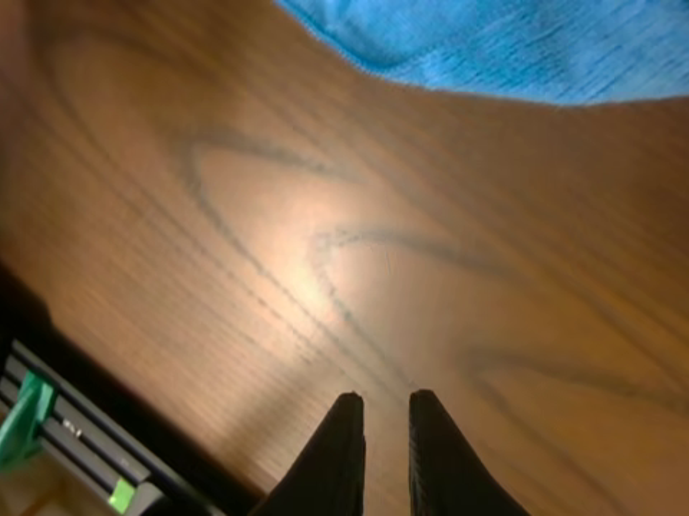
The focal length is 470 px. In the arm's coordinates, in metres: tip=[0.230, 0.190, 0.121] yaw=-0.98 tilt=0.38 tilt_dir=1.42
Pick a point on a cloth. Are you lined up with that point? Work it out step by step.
Cloth: pixel (567, 52)
Where the gripper would land: (461, 283)
Gap right in the image ≈ 0.039 m
Gap up in the image ≈ 0.098 m
Image right, in the arm's axes = (cos(yaw), sin(yaw)) = (cos(-0.98), sin(-0.98)) = (0.557, -0.830)
Image up, in the arm's axes = (-sin(yaw), cos(yaw)) = (0.830, 0.557)
Move = gap right × image right + gap up × image up = 0.039 × (0.557, -0.830) + 0.098 × (0.830, 0.557) = (0.103, 0.022) m
Target = tip + move = (0.230, 0.190) + (0.103, 0.022) = (0.333, 0.212) m
Length of the move = √(0.103² + 0.022²) = 0.105 m
Lined up (within 0.02 m)? 0.105 ≥ 0.02, so no
